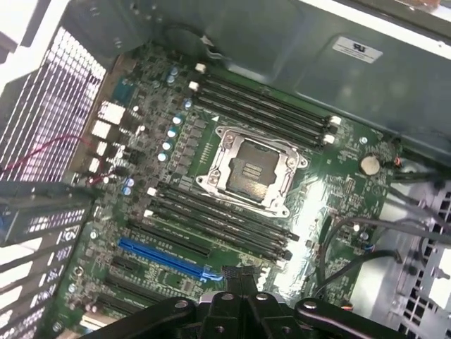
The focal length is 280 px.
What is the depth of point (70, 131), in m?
0.24
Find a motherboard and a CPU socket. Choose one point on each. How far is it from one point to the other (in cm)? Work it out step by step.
Motherboard: at (235, 173), depth ≈ 29.2 cm
CPU socket: at (252, 169), depth ≈ 29.3 cm
Difference across the image ≈ 1.8 cm
Depth difference = 29.3 - 29.2 = 0.1 cm
Distance = √(difference across the image² + depth difference²) = √(1.8² + 0.1²) = 1.8 cm
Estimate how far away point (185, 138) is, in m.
0.29
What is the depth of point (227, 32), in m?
0.23
